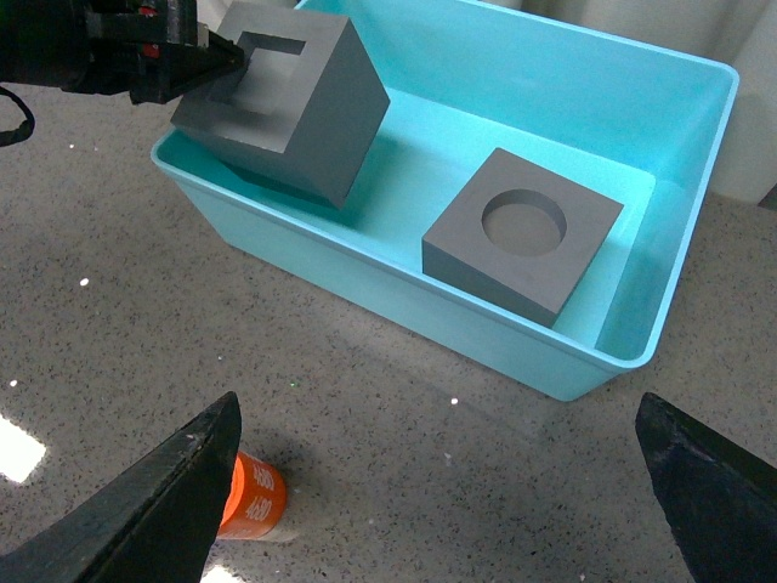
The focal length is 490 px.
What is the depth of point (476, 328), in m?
0.280
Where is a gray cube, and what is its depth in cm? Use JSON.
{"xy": [516, 239], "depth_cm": 29.8}
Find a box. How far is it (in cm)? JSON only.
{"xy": [481, 78], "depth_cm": 41.2}
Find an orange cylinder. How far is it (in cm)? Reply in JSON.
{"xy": [255, 507], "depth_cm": 25.0}
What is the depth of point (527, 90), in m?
0.400
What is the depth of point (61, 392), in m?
0.347
